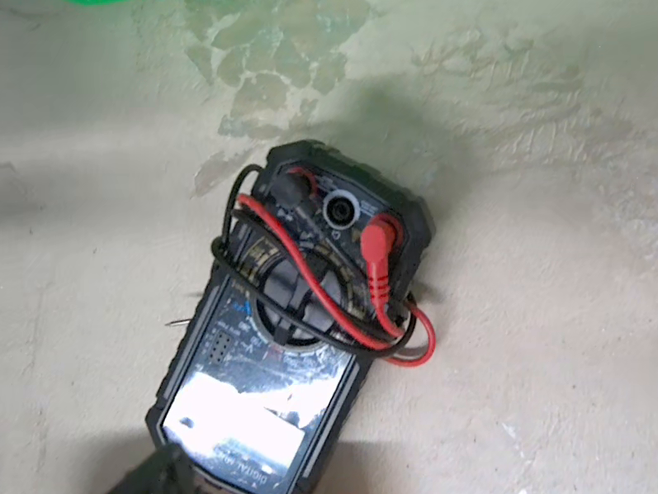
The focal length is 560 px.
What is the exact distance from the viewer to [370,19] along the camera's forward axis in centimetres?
25.2

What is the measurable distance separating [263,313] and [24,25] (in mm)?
242

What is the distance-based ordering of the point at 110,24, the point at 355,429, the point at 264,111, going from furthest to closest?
the point at 110,24
the point at 264,111
the point at 355,429

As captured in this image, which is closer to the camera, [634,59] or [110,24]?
[634,59]

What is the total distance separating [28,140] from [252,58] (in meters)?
0.14

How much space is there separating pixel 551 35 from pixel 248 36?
0.488ft

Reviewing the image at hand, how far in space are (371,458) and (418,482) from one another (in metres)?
0.02

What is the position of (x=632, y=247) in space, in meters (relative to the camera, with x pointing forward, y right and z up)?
(0.196, 0.116, -0.001)

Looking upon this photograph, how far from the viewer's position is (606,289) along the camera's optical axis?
7.87 inches

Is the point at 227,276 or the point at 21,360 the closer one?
the point at 227,276

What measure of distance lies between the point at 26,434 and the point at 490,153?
0.26 meters

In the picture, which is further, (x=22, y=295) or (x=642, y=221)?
(x=22, y=295)

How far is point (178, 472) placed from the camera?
10.7cm

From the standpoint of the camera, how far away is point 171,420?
0.23 meters

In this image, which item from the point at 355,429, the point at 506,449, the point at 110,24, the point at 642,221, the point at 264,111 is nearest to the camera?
the point at 642,221

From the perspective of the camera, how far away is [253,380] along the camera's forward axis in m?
0.22

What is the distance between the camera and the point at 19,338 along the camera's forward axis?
1.087 feet

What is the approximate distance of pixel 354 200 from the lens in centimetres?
20.0

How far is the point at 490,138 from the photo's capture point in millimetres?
223

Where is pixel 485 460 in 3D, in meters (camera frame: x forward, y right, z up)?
(0.219, 0.062, -0.076)

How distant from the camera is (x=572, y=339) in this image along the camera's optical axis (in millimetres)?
205

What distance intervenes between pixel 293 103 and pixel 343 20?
4.4cm

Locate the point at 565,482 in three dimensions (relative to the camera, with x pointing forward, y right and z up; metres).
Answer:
(0.205, 0.089, -0.081)
